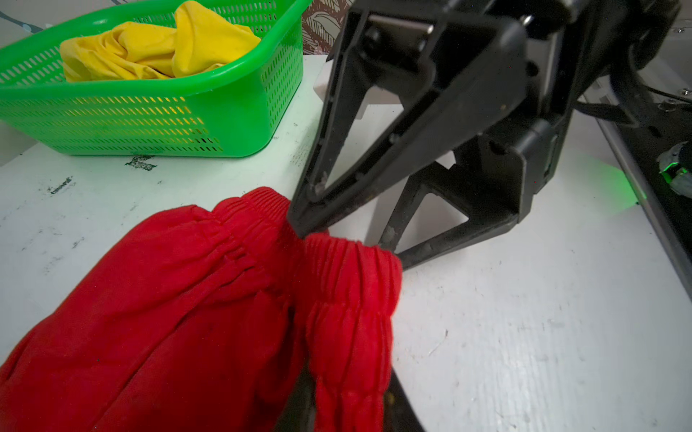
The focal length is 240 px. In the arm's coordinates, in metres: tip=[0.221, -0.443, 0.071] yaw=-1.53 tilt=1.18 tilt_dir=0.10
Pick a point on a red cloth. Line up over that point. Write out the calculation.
Red cloth: at (176, 344)
Spot straight below the gripper: (356, 378)
Gap right in the image ≈ -0.092 m
Gap up in the image ≈ 0.012 m
Image right, in the arm's axes = (cos(yaw), sin(yaw)) = (cos(-1.53), sin(-1.53)) = (0.041, -0.999)
Image up, in the arm's axes = (-sin(yaw), cos(yaw)) = (0.999, 0.041)
Move = gap right × image right + gap up × image up = -0.092 × (0.041, -0.999) + 0.012 × (0.999, 0.041) = (0.008, 0.092) m
Goal = tip + move = (0.221, -0.443) + (0.008, 0.092) = (0.229, -0.351) m
Distance to move = √(0.008² + 0.092²) = 0.092 m
Lined up to begin with (within 0.02 m)? 0.092 ≥ 0.02, so no
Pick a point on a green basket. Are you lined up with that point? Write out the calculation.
Green basket: at (214, 113)
Spot straight below the gripper: (356, 378)
Gap right in the image ≈ -0.112 m
Gap up in the image ≈ 0.179 m
Image right, in the arm's axes = (cos(yaw), sin(yaw)) = (cos(-1.53), sin(-1.53)) = (0.041, -0.999)
Image up, in the arm's axes = (-sin(yaw), cos(yaw)) = (0.999, 0.041)
Move = gap right × image right + gap up × image up = -0.112 × (0.041, -0.999) + 0.179 × (0.999, 0.041) = (0.174, 0.119) m
Goal = tip + move = (0.221, -0.443) + (0.174, 0.119) = (0.395, -0.324) m
Distance to move = √(0.174² + 0.119²) = 0.211 m
Lined up (within 0.02 m)? 0.211 ≥ 0.02, so no
